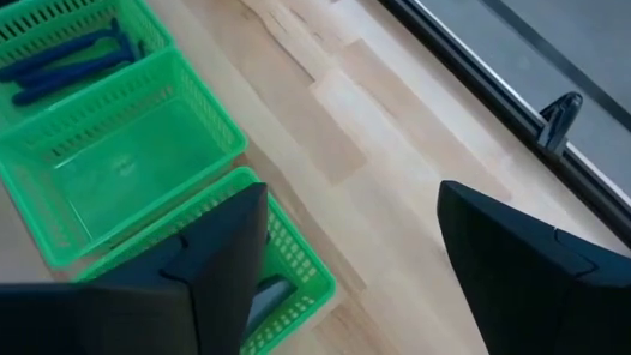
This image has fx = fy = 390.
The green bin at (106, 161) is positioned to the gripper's left.
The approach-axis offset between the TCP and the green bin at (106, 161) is 20.7 centimetres.
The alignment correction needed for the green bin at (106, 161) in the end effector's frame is 19.6 centimetres to the left and 7.8 centimetres down.
